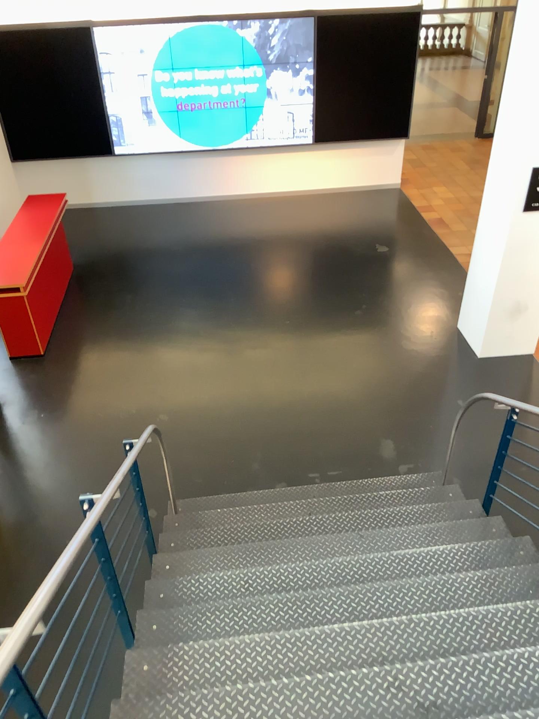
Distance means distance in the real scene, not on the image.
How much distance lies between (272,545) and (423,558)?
35.9 inches

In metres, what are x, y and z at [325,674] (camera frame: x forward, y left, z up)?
(2.32, -0.22, -1.26)

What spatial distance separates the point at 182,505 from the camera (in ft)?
15.1

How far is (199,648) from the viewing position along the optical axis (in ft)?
8.41

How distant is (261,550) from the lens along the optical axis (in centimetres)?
357

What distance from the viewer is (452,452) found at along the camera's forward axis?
4.31 m

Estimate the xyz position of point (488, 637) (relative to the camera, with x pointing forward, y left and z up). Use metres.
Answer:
(2.52, -0.93, -1.21)

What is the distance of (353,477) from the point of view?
16.2 feet

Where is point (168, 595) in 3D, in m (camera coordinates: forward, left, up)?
(3.07, 0.52, -1.26)

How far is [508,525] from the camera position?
11.8 feet

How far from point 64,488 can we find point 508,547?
3392 mm

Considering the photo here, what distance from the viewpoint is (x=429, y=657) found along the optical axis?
2.43 m

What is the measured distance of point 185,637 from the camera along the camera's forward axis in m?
2.67

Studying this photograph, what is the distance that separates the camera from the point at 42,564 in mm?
4484

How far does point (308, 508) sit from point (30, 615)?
293 cm
